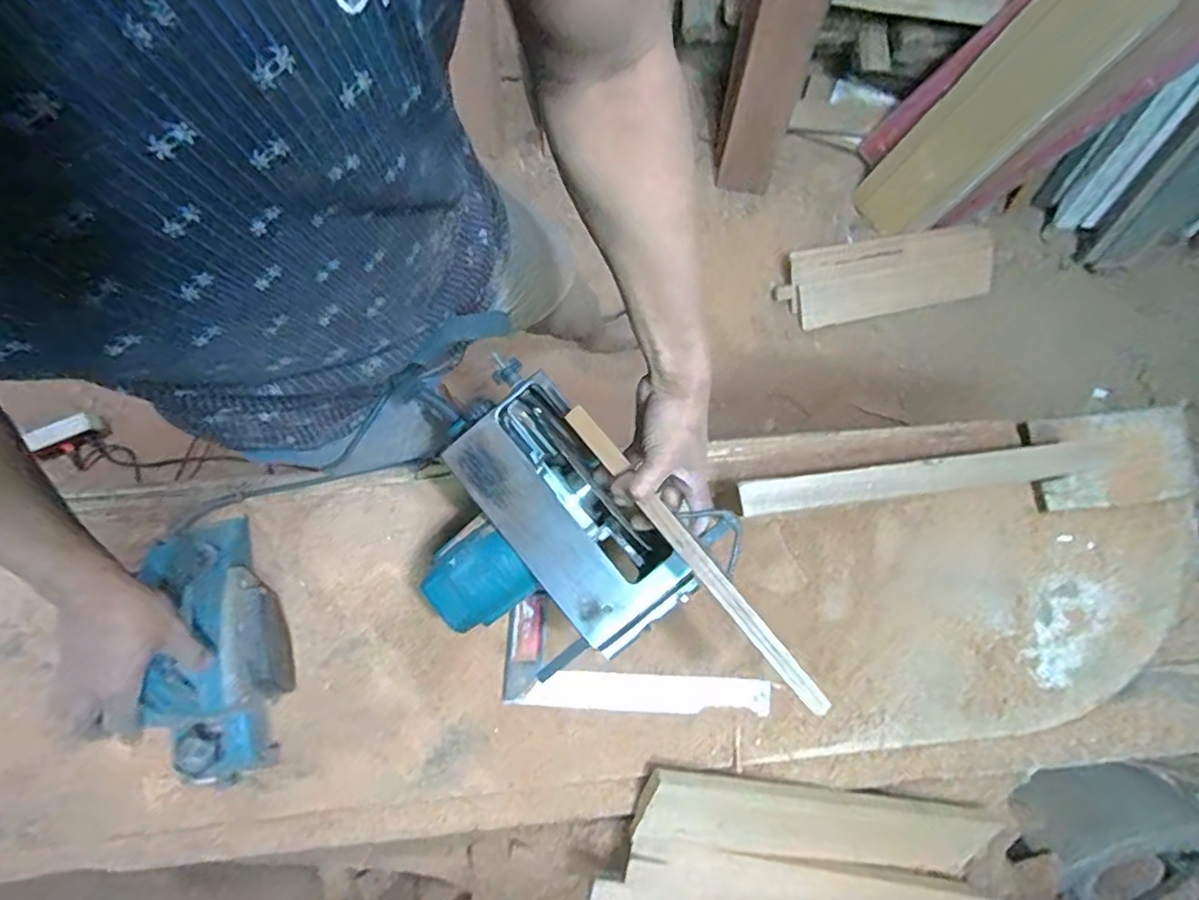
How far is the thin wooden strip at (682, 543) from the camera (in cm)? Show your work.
Opposite edges: (572, 410), (825, 713)
True size ≈ 32.7 cm
Size in pixels = √((825 − 572)² + (713 − 410)²) = 395 px
Focal length ≈ 620 px
Depth = focal length × true size / size in pixels = 620 × 32.7 / 395 = 51.3 cm
